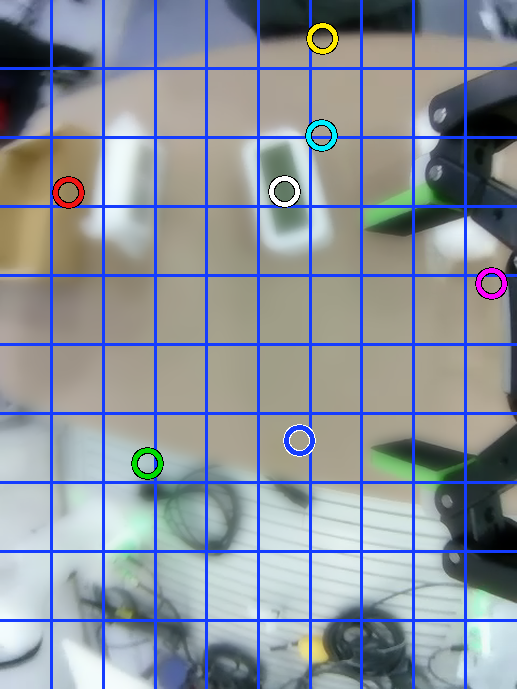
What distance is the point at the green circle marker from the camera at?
I'd estimate 69.1 centimeters.
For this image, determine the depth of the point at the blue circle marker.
Depth: 45.0 centimeters.
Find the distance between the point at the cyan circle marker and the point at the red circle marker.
approx 37.2 centimeters
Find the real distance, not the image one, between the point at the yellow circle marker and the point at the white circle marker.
Approximately 26.7 centimeters.
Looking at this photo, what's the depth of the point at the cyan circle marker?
The depth is 43.0 centimeters.
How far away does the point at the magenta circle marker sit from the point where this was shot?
Close to 36.9 centimeters.
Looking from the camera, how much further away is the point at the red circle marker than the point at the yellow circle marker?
About 8.2 centimeters further away.
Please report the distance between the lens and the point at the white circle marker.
Roughly 40.0 centimeters from the viewpoint.
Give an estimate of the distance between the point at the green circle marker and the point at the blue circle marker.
Best guess: 37.4 centimeters.
